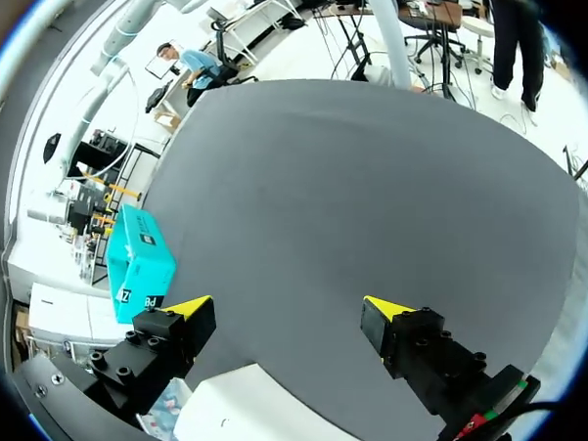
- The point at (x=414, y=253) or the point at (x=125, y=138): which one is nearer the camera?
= point at (x=414, y=253)
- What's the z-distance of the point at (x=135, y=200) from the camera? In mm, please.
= 2667
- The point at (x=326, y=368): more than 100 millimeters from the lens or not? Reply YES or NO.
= YES
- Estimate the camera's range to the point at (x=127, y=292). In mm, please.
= 438
